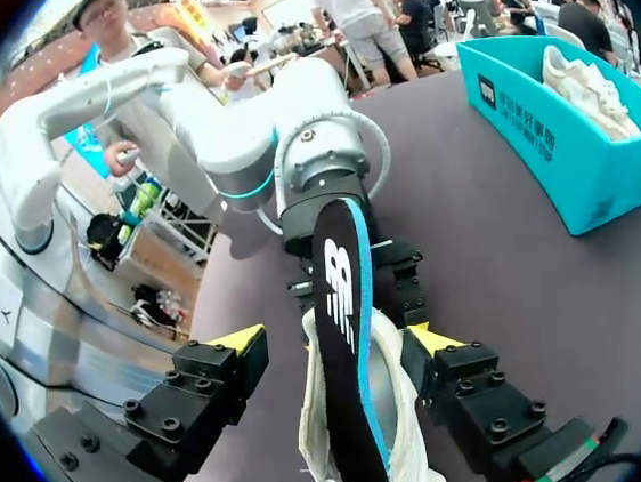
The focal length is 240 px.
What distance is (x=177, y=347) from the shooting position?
2.275 feet

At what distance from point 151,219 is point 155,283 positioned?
542 mm

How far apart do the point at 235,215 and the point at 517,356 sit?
0.597m

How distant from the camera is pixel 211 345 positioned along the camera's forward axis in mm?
89

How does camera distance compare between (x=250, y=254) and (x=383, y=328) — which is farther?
(x=250, y=254)

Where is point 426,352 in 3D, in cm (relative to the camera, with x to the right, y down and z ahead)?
(4.5, 4.9, 8.9)

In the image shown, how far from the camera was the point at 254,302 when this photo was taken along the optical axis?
0.368m

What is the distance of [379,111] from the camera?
512mm

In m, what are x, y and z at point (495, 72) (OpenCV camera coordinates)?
(0.247, -0.246, 0.211)

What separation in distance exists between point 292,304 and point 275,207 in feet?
0.742

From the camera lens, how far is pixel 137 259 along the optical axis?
1490 mm

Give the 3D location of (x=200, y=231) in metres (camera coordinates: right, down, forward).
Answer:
(-1.088, -0.087, 1.977)

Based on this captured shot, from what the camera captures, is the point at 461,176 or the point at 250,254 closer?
the point at 461,176

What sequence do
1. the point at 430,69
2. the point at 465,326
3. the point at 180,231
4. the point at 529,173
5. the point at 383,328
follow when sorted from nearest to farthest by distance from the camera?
the point at 383,328 → the point at 465,326 → the point at 529,173 → the point at 180,231 → the point at 430,69

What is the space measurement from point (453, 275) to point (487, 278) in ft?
0.132

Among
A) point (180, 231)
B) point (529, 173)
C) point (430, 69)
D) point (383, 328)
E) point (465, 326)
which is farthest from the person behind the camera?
point (430, 69)

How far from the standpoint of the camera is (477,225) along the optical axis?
24.8 centimetres

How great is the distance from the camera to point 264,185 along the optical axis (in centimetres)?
32.7

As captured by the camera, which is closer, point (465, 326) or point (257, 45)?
point (465, 326)

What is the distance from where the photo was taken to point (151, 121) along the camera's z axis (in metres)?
0.471

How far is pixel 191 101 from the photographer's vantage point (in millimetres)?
354

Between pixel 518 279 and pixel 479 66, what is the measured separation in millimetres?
334

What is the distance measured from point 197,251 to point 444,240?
6.795 ft
